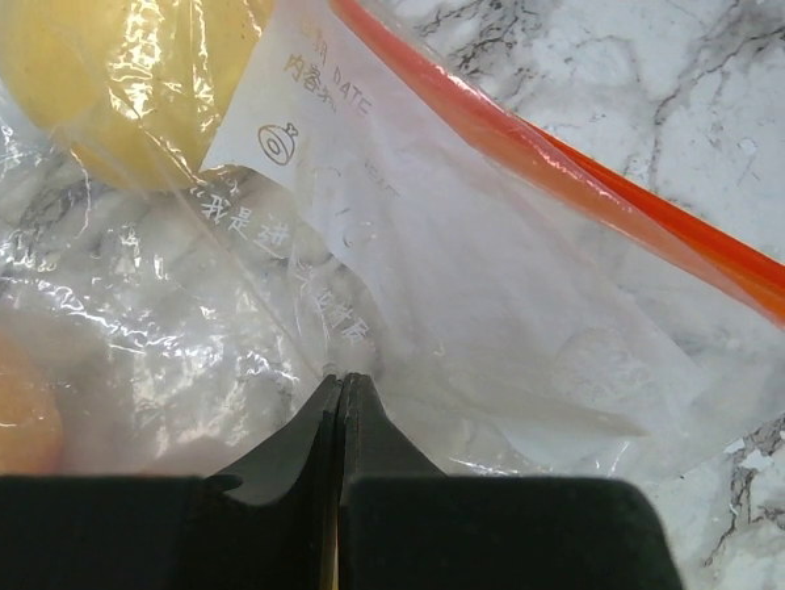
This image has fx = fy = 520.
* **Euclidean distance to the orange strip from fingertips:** 5.7 in
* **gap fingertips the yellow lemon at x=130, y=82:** 4.4 in
